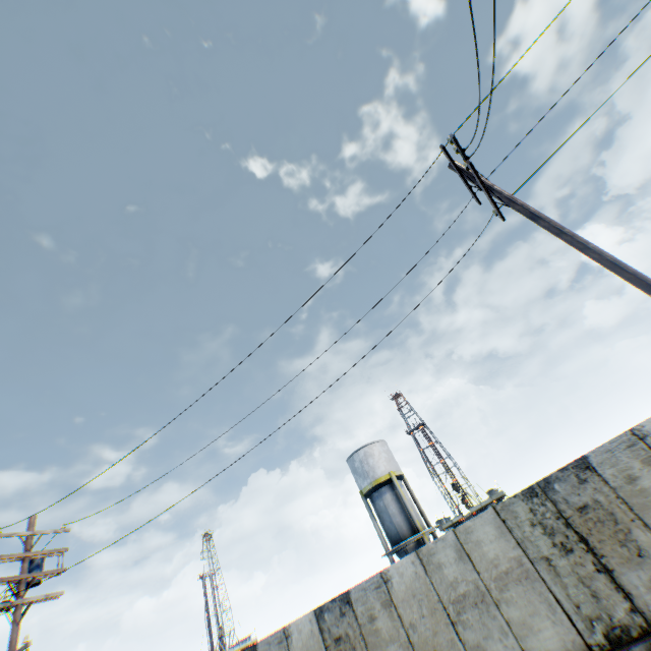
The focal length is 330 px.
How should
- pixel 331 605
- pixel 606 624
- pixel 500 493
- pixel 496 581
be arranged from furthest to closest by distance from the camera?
pixel 500 493
pixel 331 605
pixel 496 581
pixel 606 624

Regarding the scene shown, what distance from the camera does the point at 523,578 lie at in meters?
7.60

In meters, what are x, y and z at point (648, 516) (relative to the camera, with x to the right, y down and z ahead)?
(6.92, 4.09, 6.97)

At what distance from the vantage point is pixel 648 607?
6496 mm

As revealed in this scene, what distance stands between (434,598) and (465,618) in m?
0.75

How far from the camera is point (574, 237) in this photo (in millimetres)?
5777

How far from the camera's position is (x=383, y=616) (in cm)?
870

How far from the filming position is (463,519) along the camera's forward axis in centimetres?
6122

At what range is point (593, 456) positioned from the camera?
7.80 m

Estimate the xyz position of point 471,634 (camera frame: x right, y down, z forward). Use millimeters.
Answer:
(3444, 7284, 7680)

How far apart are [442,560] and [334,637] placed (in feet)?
12.7

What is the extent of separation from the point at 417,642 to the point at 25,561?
12403 millimetres

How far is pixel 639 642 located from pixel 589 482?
2.81m

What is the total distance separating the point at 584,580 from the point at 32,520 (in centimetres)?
1663

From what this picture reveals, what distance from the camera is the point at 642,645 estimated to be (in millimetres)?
6332

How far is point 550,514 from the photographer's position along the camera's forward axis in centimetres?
779

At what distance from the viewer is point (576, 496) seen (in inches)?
302

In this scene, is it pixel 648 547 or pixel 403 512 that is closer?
pixel 648 547

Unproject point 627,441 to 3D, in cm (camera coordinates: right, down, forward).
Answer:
(704, 272, 760)

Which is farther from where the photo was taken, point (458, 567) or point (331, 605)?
point (331, 605)

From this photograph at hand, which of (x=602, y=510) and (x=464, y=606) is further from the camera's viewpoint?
(x=464, y=606)

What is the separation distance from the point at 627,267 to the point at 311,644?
475 inches

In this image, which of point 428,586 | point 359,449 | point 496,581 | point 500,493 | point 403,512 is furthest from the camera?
point 500,493
